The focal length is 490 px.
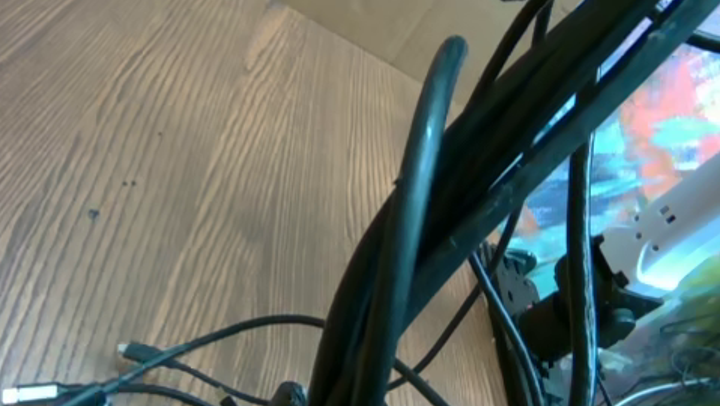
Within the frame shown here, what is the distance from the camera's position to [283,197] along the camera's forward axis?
535 millimetres

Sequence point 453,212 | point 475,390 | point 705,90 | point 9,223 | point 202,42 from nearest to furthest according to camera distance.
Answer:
point 453,212 → point 9,223 → point 475,390 → point 202,42 → point 705,90

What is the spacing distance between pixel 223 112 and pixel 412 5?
45.3 centimetres

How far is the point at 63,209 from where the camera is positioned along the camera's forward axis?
38.2 centimetres

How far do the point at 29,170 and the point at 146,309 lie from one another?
0.504ft

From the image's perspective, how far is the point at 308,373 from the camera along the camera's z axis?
15.87 inches

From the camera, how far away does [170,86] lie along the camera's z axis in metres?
0.56

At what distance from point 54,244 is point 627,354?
1.75m

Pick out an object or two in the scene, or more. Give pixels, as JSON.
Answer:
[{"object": "thin black cables", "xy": [456, 185]}]

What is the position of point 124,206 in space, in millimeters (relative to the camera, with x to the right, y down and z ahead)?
(-205, 3, 414)

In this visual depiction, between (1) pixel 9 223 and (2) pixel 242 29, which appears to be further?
(2) pixel 242 29

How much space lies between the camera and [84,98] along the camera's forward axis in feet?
1.55

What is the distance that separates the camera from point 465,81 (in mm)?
961

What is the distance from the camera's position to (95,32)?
545 mm

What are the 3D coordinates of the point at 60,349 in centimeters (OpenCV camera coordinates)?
(-20.2, 9.9, 31.3)

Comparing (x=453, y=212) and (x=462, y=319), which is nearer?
(x=453, y=212)

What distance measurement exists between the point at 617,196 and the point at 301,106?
0.84 meters

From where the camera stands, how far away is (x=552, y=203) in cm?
118.7
